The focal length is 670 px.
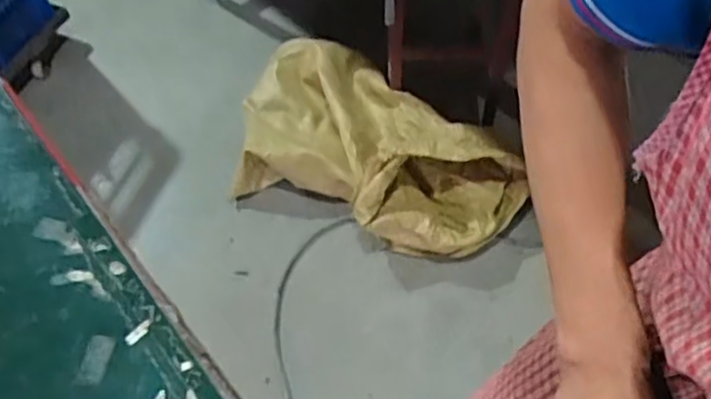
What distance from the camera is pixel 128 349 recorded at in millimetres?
542

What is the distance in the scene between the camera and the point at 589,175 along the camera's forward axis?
0.42 metres

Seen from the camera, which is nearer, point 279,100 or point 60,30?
point 279,100

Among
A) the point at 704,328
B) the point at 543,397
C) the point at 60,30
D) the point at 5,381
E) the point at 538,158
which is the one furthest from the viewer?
the point at 60,30

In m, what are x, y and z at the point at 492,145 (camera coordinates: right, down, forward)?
(0.295, -0.116, 1.443)

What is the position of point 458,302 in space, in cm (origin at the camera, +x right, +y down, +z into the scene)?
(22.3, 22.3, 144.6)

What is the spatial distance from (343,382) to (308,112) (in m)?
0.64

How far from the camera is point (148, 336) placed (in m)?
0.54

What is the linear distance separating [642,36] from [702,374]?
18.1 centimetres

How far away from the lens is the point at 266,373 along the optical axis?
1354mm

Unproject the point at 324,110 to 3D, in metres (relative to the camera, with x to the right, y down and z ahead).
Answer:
(-0.074, -0.215, 1.624)

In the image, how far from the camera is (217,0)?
196.6 centimetres

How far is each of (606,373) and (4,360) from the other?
1.491 feet

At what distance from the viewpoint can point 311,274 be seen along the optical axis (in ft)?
4.85

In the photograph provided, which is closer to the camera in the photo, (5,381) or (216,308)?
(5,381)

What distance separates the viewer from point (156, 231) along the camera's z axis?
1.51 meters

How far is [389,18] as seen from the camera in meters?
1.41

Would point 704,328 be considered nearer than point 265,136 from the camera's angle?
Yes

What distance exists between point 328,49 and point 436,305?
670 mm

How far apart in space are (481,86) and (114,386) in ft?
4.32

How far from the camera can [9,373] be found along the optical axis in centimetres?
53.2

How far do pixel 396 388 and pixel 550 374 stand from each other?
0.79 meters

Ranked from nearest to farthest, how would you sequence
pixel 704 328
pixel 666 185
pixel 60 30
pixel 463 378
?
pixel 704 328 → pixel 666 185 → pixel 463 378 → pixel 60 30
